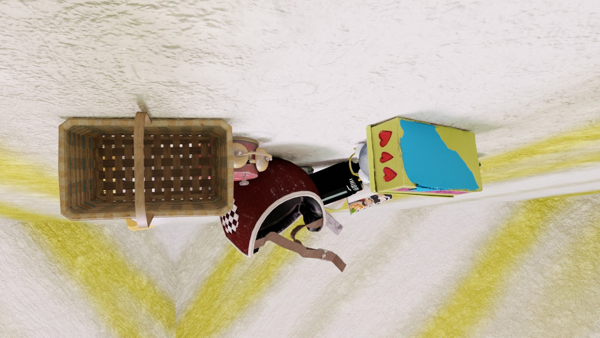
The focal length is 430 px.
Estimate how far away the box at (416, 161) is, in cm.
76.5
